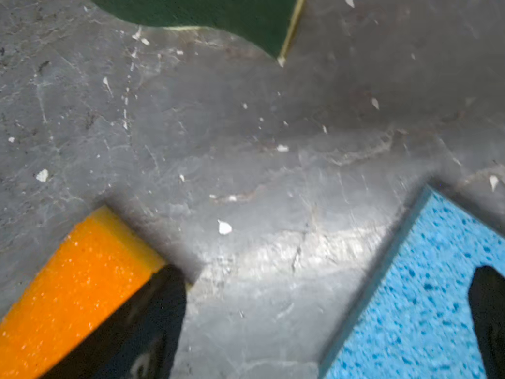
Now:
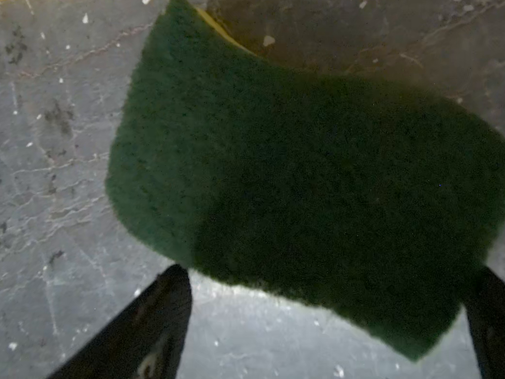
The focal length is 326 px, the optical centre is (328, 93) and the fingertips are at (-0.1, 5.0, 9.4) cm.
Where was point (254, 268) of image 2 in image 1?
[176, 8]
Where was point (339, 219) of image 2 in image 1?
out of view
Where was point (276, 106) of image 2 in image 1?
out of view
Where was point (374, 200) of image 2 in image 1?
out of view
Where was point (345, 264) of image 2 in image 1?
out of view
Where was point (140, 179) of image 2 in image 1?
out of view
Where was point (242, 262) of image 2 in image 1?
[169, 6]
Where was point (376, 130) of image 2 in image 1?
out of view
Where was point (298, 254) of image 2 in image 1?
out of view
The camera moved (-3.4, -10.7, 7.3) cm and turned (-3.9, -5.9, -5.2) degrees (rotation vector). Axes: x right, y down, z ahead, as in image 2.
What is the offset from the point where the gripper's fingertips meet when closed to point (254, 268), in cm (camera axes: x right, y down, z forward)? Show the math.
Same point in image 1: (176, 8)
Lens distortion: small
With the camera's turn undone = (176, 8) rotated by (3.9, 5.9, 5.2) degrees = (221, -24)
Disparity in y = -24 - 268 = -292 px
Pixels from centre = -24 - 93 = -117 px
Depth = (focal length * move down - pixels from centre * move ahead) / disparity = (326 * (-10.7) - (-117) * 7.3) / (-292) = (-3488.2 - (-854.1)) / (-292) = -2634.1 / (-292) = 9.0 cm
Right of the camera: about -2.1 cm
Down from the camera: about 4.6 cm
From the fingertips = (right, down, depth) - fingertips = (-2.1, 4.6, 9.0) - (-0.1, 5.0, 9.4) = (-2.0, -0.4, -0.4) cm
Is that point where the fingertips would close? yes
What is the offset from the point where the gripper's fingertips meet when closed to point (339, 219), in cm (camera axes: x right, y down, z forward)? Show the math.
Same point in image 1: out of view, so can't triangulate
Depth: about 9.0 cm
Right of the camera: about 0.3 cm
Down from the camera: about 3.3 cm
From the fingertips = (right, down, depth) - fingertips = (0.3, 3.3, 9.0) - (-0.1, 5.0, 9.4) = (0.4, -1.7, -0.4) cm
Is that point where the fingertips would close? maybe
